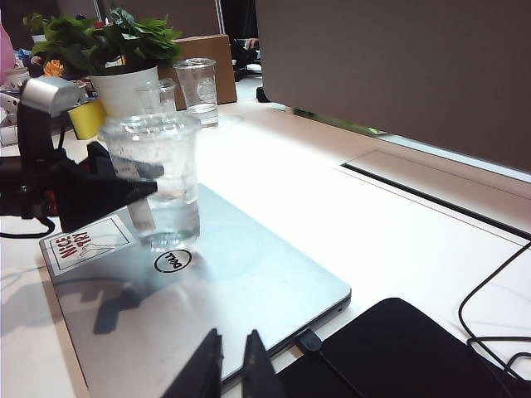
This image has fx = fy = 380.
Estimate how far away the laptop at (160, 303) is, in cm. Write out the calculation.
Physical size ≈ 23.4 cm
Opposite edges: (69, 334), (304, 255)
Size in the image = √((304 − 69)² + (334 − 255)²) = 248 px
Distance from the camera = focal length × physical size / size in the image = 380 × 23.4 / 248 = 35.9 cm
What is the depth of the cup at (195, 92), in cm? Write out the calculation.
Physical size ≈ 7.7 cm
Opposite edges: (183, 93), (216, 91)
Size in the image = √((216 − 183)² + (93 − 91)²) = 33 px
Distance from the camera = focal length × physical size / size in the image = 380 × 7.7 / 33 = 88.7 cm
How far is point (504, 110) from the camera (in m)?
0.525
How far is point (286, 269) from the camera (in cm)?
38.7
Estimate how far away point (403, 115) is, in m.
0.669
